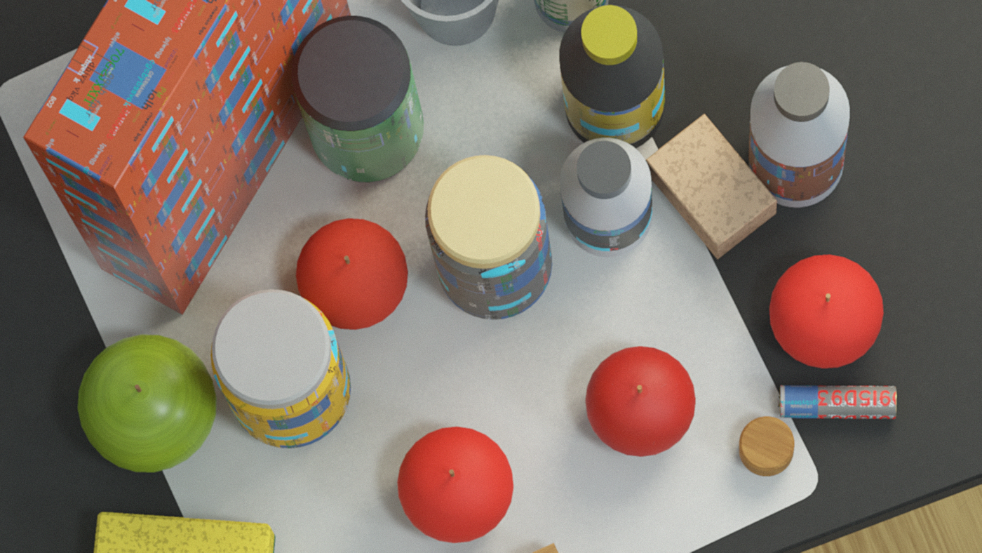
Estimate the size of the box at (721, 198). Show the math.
Physical span ≈ 6.9 cm
Opposite edges: (672, 139), (750, 233)
Apparent span = √((750 - 672)² + (233 - 139)²) = 122 px
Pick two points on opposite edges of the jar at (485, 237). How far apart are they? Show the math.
Physical span ≈ 6.4 cm
Opposite edges: (432, 251), (546, 223)
Apparent span = √((546 - 432)² + (251 - 223)²) = 117 px
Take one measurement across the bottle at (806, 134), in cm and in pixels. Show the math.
Physical span ≈ 5.3 cm
Opposite edges: (750, 132), (847, 136)
Apparent span = √((847 - 750)² + (136 - 132)²) = 97 px
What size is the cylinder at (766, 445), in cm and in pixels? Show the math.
Physical span ≈ 3.4 cm
Opposite edges: (766, 416), (766, 476)
Apparent span = 476 - 416 = 60 px
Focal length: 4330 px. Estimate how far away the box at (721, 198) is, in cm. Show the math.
Depth = focal length × physical span / apparent span = 4330 × 6.9 / 122 = 244.9 cm
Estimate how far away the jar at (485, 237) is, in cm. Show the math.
Depth = focal length × physical span / apparent span = 4330 × 6.4 / 117 = 236.9 cm
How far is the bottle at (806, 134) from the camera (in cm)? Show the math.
Depth = focal length × physical span / apparent span = 4330 × 5.3 / 97 = 236.6 cm
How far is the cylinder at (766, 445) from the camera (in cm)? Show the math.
Depth = focal length × physical span / apparent span = 4330 × 3.4 / 60 = 245.4 cm
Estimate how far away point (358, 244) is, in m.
2.426
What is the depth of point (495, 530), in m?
2.443
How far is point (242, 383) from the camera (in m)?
2.348
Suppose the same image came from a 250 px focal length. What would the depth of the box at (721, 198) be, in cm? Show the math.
Depth = focal length × physical span / apparent span = 250 × 6.9 / 122 = 14.1 cm
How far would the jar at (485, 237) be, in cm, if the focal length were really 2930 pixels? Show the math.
Depth = focal length × physical span / apparent span = 2930 × 6.4 / 117 = 160.3 cm
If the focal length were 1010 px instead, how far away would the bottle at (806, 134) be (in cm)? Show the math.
Depth = focal length × physical span / apparent span = 1010 × 5.3 / 97 = 55.2 cm
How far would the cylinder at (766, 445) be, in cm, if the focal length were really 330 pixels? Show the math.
Depth = focal length × physical span / apparent span = 330 × 3.4 / 60 = 18.7 cm
